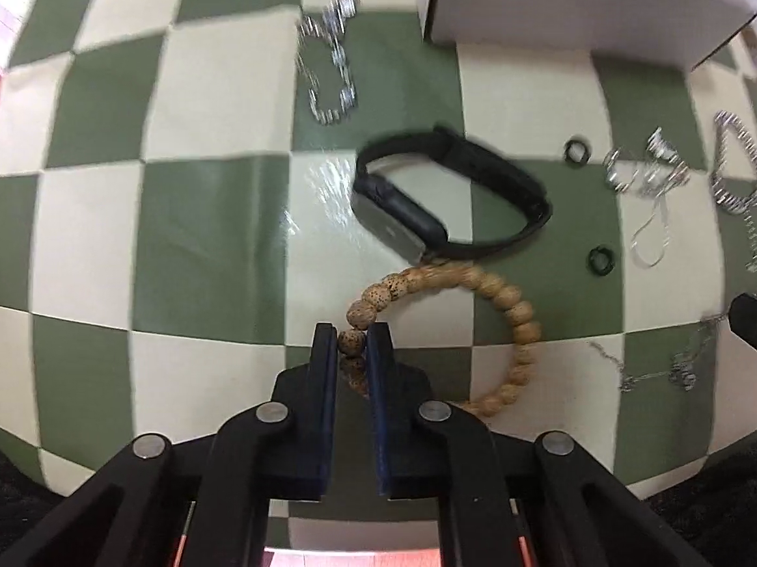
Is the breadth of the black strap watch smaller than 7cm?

Yes

